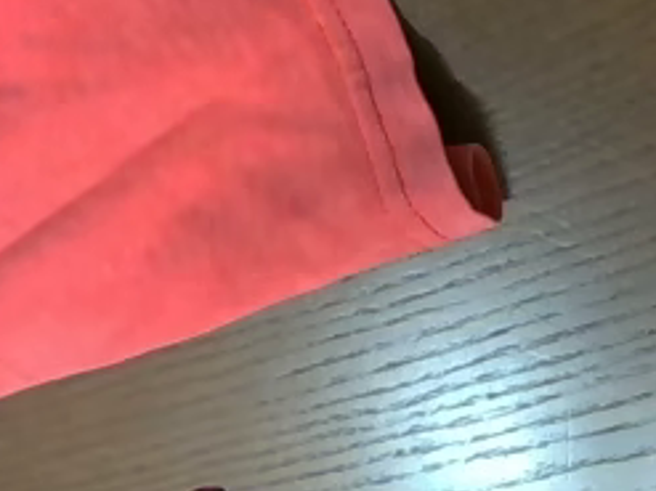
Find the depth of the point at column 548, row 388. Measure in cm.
The depth is 21.8 cm.

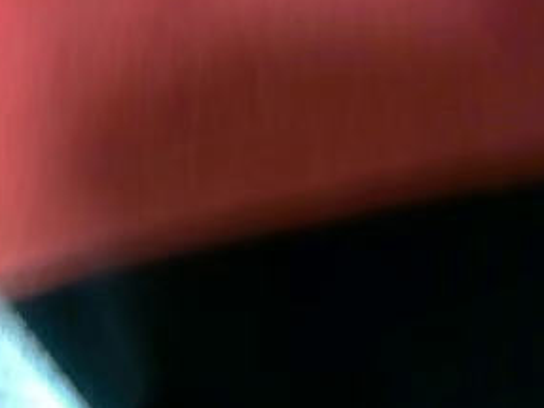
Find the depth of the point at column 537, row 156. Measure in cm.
The depth is 9.1 cm.

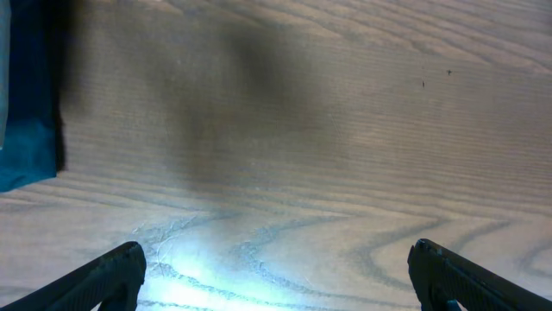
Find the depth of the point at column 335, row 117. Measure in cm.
The depth is 28.0 cm.

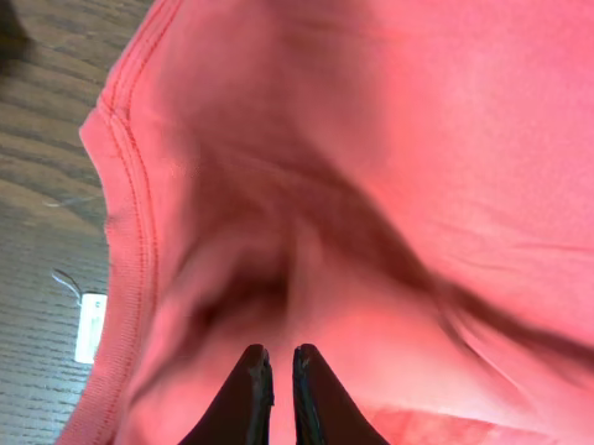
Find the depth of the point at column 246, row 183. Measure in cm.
The depth is 18.7 cm.

